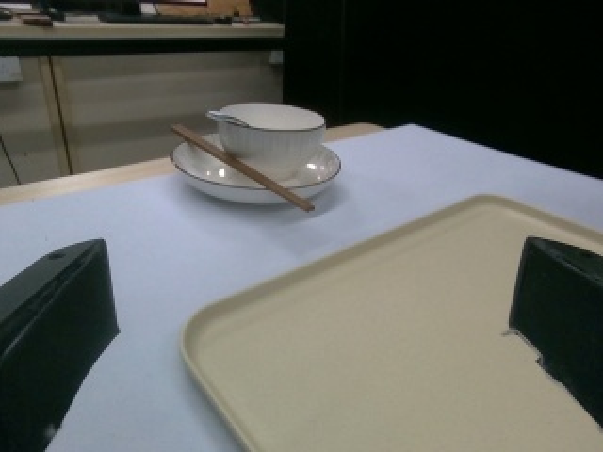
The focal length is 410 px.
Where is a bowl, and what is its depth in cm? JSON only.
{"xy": [276, 144], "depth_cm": 39.0}
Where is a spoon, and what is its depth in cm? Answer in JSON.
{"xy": [219, 117], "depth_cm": 37.9}
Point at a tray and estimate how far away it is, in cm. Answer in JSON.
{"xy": [358, 356], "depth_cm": 23.7}
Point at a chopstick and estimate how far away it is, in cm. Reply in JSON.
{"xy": [245, 168], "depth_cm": 38.7}
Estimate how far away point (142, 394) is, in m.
0.211
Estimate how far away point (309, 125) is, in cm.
45.1
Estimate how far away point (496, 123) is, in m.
0.980
